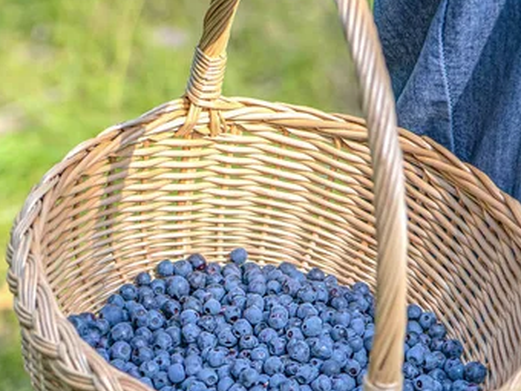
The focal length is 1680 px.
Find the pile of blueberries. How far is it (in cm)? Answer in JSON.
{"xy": [268, 344], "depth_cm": 112.4}
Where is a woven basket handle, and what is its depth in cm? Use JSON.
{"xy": [380, 154], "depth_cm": 90.1}
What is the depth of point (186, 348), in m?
1.109
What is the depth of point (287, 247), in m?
1.224
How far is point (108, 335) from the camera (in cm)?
111.4
